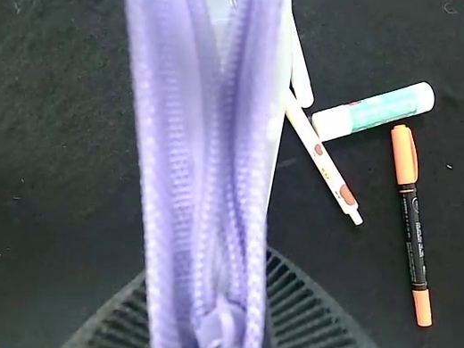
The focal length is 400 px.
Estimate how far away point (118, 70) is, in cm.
26.3
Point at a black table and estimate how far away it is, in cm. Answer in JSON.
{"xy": [49, 162], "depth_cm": 25.9}
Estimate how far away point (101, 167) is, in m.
0.26
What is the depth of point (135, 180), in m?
0.26
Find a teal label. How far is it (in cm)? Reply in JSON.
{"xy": [374, 111], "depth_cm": 26.6}
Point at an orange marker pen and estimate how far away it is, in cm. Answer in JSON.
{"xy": [411, 226], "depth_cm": 27.8}
